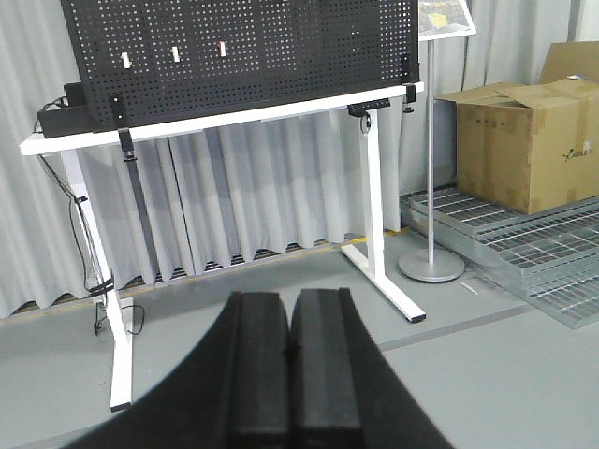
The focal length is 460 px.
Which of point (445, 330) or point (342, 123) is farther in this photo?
point (342, 123)

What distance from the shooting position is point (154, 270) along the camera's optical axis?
2113 mm

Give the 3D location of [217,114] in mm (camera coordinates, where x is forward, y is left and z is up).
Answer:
(1311, 202, 257)

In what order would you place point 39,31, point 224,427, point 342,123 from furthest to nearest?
point 342,123 → point 39,31 → point 224,427

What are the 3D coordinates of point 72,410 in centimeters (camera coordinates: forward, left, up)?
(144.5, 67.2, -63.8)

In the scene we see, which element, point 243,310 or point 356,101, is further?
point 356,101

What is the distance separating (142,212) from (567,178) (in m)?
1.806

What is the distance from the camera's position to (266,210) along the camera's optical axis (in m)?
2.186

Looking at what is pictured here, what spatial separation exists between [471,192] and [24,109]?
196.5 centimetres

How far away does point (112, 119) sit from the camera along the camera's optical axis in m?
1.237

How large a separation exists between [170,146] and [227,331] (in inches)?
75.77

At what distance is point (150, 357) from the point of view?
165.5 cm

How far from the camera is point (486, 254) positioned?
1879 mm

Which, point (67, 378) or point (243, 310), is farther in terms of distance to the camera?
point (67, 378)

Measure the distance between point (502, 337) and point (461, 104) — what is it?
1.098 metres

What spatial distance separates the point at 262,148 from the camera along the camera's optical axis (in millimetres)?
2064

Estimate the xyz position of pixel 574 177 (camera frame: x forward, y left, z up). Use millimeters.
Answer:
(1952, -1195, 117)

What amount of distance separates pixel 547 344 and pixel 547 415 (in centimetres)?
32.1

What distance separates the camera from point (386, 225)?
2394mm

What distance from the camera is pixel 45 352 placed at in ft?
5.739

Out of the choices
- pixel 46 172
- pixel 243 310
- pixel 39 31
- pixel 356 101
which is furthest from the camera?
pixel 46 172

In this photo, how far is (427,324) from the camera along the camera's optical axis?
1.648 m

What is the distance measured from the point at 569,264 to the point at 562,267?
0.035 meters
